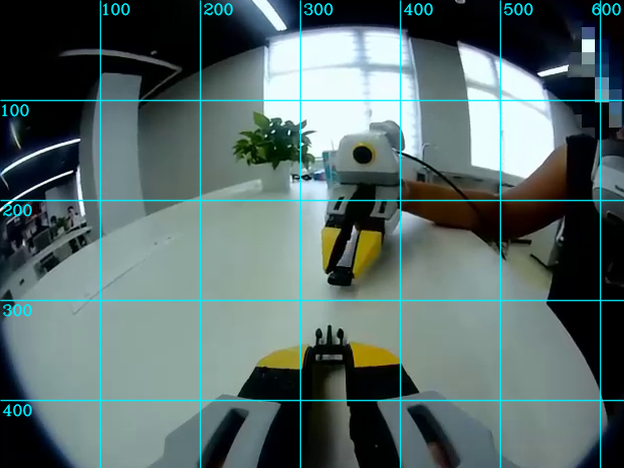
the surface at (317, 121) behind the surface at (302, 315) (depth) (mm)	1953
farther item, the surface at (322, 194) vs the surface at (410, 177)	surface at (410, 177)
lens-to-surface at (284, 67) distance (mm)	1950
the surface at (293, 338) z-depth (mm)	140
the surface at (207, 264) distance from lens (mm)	263
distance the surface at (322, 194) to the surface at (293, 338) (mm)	618
